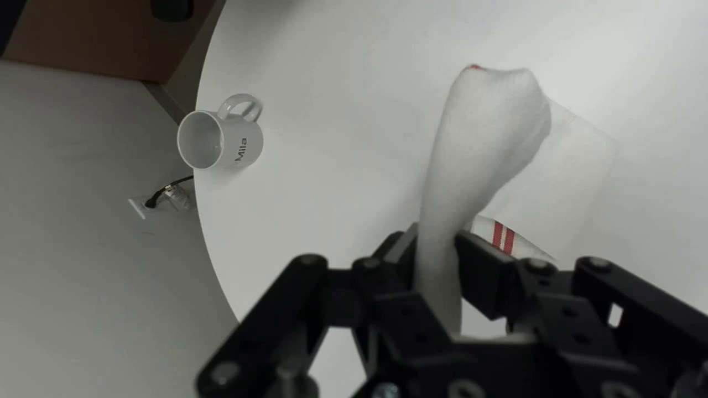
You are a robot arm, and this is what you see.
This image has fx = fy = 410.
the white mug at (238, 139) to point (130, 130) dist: 97 cm.
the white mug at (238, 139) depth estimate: 59 cm.
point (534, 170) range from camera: 50 cm.
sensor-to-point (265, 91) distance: 64 cm.
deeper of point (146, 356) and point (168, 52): Point (168, 52).
